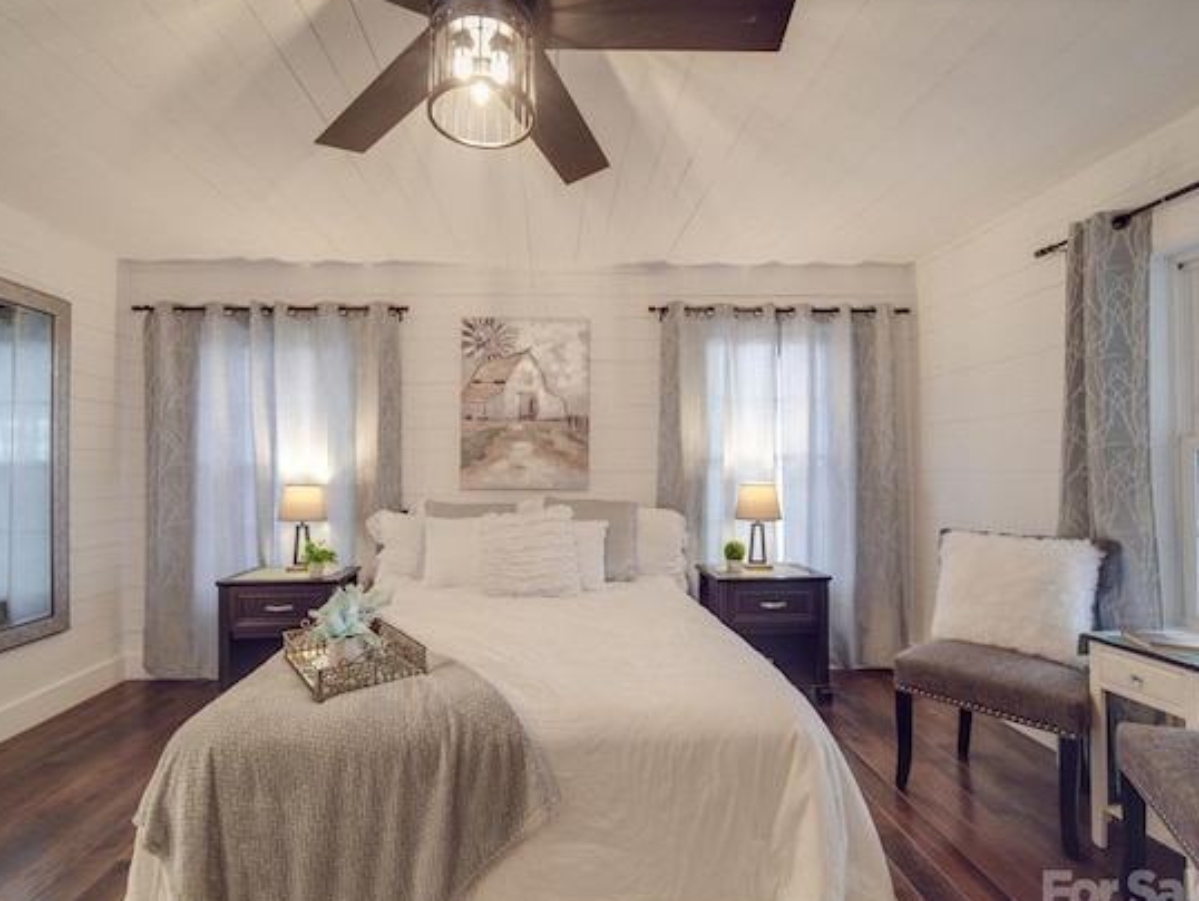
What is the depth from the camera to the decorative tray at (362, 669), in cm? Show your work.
Opposite edges: (298, 677), (421, 644)
Actual size across the view ~ 35.6 cm
Size in pixels = sqrt((421 - 298)**2 + (677 - 644)**2) = 127 px
Focal length ~ 610 px
Distance from the camera = focal length * actual size / size in pixels = 610 * 35.6 / 127 = 171.0 cm
